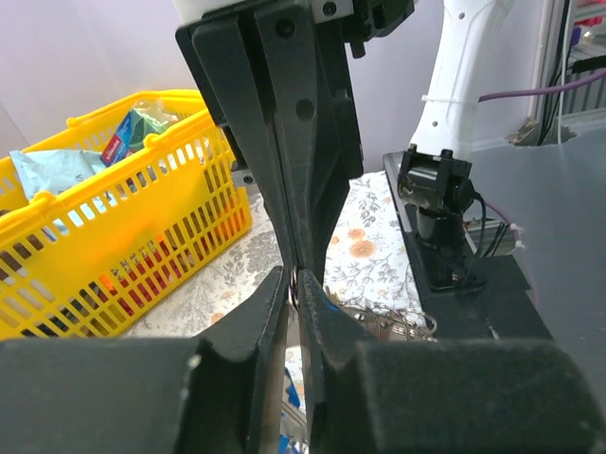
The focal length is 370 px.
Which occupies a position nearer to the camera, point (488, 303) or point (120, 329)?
point (488, 303)

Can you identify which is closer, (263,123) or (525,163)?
(263,123)

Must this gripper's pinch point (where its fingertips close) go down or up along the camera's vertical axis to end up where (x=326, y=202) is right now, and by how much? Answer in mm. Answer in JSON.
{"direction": "up", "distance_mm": 32}

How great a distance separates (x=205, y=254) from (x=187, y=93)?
285mm

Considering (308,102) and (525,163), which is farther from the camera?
(525,163)

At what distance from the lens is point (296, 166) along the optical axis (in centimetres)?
15.9

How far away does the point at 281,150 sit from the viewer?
16.1 cm

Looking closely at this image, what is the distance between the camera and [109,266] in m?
0.50

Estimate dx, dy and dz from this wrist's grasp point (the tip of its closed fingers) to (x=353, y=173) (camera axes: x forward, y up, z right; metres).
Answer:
(0.064, 0.051, 0.035)

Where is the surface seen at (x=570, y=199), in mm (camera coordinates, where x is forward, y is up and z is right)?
(555, 47, 416)

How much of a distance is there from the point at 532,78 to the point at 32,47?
0.93 metres

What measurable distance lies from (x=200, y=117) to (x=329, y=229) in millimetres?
395

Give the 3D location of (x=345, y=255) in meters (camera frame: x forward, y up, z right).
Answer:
(0.576, -0.039, 0.077)

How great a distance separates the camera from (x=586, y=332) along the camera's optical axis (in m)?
0.39

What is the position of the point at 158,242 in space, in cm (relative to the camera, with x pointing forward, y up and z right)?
(54.3, -1.8, -20.1)

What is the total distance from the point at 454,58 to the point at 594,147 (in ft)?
1.35

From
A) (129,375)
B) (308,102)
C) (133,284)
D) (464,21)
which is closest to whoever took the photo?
(129,375)

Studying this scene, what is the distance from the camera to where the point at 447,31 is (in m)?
0.42

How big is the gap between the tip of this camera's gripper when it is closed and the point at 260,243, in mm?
507

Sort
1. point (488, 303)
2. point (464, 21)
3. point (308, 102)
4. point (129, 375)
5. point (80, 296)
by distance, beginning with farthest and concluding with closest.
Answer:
point (80, 296), point (488, 303), point (464, 21), point (308, 102), point (129, 375)

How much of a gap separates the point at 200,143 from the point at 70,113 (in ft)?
1.35

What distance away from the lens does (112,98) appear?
739 millimetres

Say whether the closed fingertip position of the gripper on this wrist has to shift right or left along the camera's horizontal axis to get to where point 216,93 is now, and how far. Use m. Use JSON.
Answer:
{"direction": "left", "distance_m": 0.033}

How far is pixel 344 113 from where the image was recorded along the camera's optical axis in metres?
0.19

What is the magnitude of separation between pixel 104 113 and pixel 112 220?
1.067 ft

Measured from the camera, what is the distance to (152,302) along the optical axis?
573 millimetres

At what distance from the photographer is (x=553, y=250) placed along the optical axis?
0.49 metres
